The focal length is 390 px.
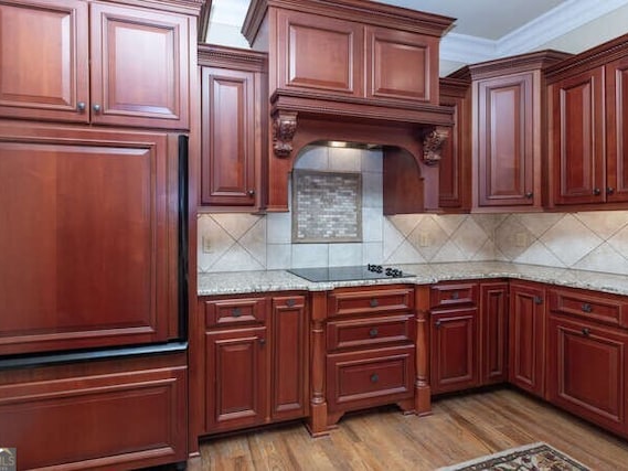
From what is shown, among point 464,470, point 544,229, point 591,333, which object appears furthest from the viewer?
point 544,229

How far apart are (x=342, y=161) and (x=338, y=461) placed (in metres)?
2.00

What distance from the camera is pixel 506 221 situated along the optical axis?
3491mm

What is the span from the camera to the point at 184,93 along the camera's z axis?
1.84 m

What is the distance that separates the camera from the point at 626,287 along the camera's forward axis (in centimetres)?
221

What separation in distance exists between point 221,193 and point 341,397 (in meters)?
1.43

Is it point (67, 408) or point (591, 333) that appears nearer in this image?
point (67, 408)

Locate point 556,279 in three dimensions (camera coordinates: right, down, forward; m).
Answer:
(1.54, 0.28, 2.53)

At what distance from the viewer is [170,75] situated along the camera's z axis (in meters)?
1.82

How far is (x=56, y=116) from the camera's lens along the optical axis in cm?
165

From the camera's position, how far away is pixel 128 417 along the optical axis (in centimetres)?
177

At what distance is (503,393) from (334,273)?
1581mm

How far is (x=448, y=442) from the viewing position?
7.38ft

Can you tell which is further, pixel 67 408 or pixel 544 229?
pixel 544 229

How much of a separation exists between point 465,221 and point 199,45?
8.27 ft

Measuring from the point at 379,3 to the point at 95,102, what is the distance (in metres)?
1.74

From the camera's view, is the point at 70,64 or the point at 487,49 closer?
the point at 70,64

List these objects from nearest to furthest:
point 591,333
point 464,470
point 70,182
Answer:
point 70,182 → point 464,470 → point 591,333

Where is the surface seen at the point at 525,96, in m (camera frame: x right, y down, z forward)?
(1.49, -0.98, 2.80)

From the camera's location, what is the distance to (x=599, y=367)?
2301 millimetres

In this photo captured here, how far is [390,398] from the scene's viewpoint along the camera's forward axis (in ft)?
8.14

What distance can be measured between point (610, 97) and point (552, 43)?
0.98 meters

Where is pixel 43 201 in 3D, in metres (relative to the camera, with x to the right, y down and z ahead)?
(-1.16, -0.15, 1.62)
